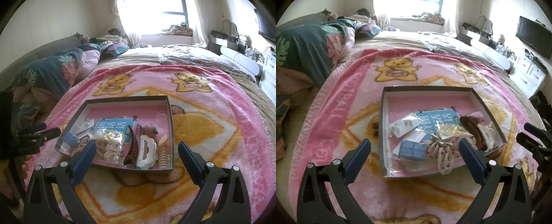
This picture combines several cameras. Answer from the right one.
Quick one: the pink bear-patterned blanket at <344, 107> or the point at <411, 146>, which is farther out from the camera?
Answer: the pink bear-patterned blanket at <344, 107>
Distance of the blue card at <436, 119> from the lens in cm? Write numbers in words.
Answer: twenty-seven centimetres
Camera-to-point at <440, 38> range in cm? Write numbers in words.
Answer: one hundred eleven centimetres
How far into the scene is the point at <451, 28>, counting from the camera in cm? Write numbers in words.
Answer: one hundred ninety-three centimetres
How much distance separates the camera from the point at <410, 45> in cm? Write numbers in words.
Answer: seventy-three centimetres
